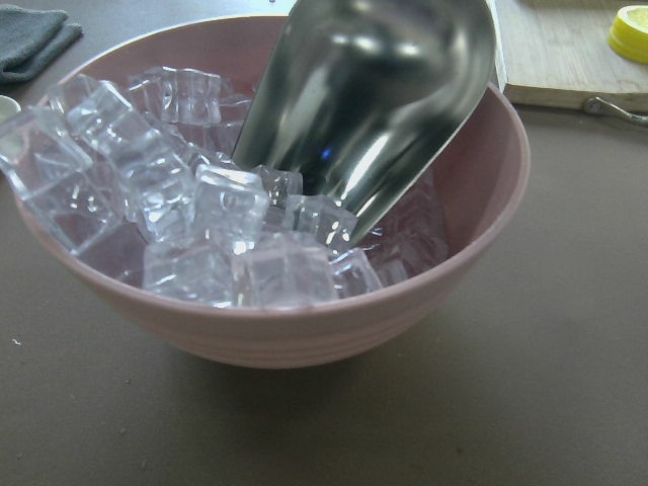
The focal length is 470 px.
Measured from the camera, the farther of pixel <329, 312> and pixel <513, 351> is pixel <513, 351>.
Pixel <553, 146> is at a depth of 33.8 centimeters.
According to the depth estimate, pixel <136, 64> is 21.9 centimeters from the camera.
